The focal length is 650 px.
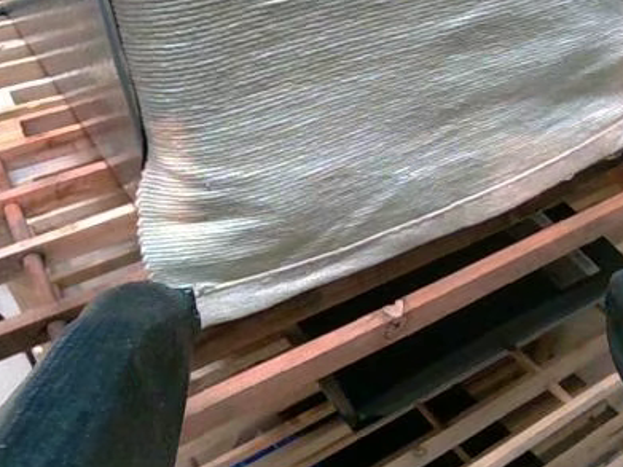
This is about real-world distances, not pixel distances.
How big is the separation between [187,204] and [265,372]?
74mm

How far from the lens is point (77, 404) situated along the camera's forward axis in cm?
6.6

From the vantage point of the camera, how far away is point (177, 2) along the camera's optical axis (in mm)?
169

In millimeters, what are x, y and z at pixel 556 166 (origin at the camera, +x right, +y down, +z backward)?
(107, -29, -272)

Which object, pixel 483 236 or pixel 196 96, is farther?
pixel 483 236

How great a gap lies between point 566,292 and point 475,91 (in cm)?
30.2

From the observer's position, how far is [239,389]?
0.782 feet

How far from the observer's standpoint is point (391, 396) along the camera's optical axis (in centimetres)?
41.8

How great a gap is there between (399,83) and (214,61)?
0.210 feet

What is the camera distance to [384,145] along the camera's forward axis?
0.729 feet

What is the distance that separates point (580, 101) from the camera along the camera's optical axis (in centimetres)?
26.4

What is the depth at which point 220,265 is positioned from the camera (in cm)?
22.3

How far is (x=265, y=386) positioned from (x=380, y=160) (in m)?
0.096

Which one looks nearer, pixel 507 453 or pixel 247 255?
pixel 247 255

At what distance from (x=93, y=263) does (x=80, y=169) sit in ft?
0.209

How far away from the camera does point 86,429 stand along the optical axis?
6.4cm

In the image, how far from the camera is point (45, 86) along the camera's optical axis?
424 mm

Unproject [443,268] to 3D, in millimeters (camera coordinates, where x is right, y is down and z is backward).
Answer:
(60, 16, -285)

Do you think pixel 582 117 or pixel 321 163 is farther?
pixel 582 117

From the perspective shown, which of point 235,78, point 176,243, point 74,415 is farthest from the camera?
point 176,243

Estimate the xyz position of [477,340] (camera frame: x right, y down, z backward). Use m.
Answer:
(0.118, 0.076, -0.449)

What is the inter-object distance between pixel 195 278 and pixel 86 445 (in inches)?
6.35

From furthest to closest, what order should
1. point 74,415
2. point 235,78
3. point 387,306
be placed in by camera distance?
point 387,306 → point 235,78 → point 74,415
